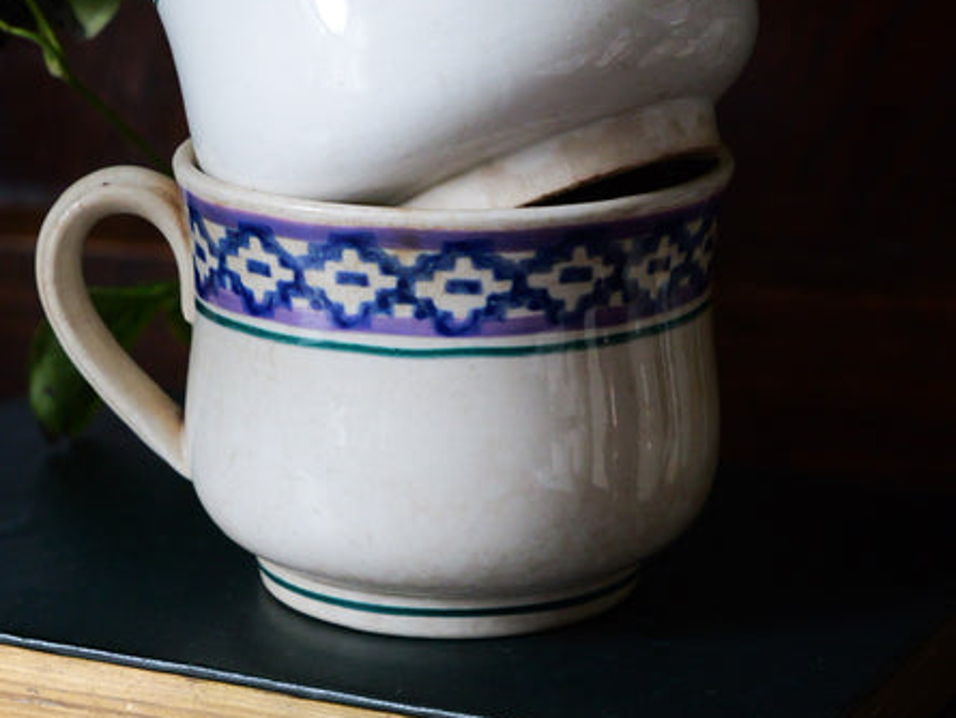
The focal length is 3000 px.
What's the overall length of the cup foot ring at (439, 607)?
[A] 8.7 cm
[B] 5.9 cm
[B] 5.9 cm
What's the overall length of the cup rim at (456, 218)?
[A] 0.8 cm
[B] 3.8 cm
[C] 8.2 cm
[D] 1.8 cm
[C] 8.2 cm
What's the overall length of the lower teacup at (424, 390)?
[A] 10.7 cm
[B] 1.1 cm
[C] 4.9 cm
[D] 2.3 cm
[A] 10.7 cm
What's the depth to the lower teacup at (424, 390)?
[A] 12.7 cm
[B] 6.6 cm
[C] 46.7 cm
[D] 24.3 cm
[C] 46.7 cm
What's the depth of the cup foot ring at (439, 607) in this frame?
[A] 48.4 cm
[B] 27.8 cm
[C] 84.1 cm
[A] 48.4 cm
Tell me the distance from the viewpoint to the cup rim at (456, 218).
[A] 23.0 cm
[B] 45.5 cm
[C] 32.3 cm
[B] 45.5 cm
